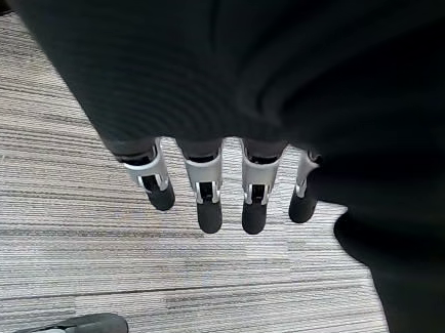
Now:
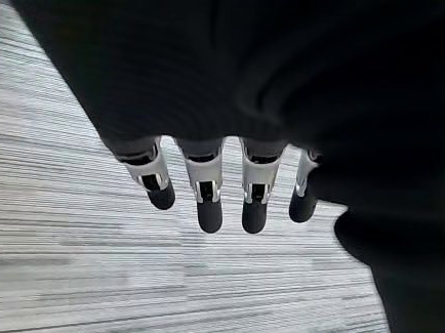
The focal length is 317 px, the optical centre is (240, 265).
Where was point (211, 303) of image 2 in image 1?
[311, 275]
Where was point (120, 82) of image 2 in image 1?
on the gripper
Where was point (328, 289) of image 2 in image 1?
hidden
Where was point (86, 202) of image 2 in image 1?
hidden
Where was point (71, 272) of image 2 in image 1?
[209, 242]
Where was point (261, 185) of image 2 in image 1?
on the gripper
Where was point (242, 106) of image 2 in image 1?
on the gripper
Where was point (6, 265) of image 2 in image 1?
[165, 234]
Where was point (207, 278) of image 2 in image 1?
[307, 253]
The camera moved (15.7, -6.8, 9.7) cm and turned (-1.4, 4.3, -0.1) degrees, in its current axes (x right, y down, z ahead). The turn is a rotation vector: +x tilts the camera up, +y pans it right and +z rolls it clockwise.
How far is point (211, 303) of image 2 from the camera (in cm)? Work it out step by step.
Match in image 1: (311, 275)
Lens distortion: small
With the camera's turn undone = (311, 275) rotated by (1.4, -4.3, 0.1) degrees = (286, 267)
Disparity in x = 286 - 211 = 75 px
Pixels from centre = 286 - 240 = 46 px
Depth = (focal length * move right - pixels from centre * move ahead) / disparity = (317 * 15.7 - 46 * 9.7) / 75 = (4976.9 - 446.2) / 75 = 4530.7 / 75 = 60.4 cm
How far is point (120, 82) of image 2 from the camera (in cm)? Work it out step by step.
Match in image 1: it moves with the camera, so can't triangulate
Depth by eye: about 6.8 cm
